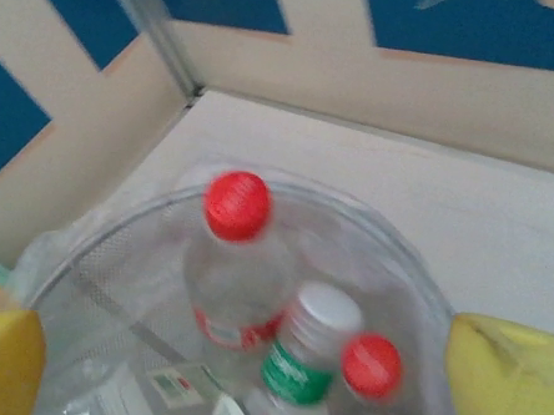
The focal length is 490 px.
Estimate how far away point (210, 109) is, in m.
0.835
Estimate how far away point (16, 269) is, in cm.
31.9
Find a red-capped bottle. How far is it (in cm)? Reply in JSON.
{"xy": [242, 332], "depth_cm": 27.4}
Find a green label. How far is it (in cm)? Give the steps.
Location: (303, 385)
Edge pixels: (265, 361), (325, 395)
Size in the image = sqrt((325 - 265)**2 + (395 - 361)**2) = 69 px
Real size ~ 3.8 cm
Depth = focal length * real size / size in the image = 490 * 3.8 / 69 = 27.0 cm
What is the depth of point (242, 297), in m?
0.262
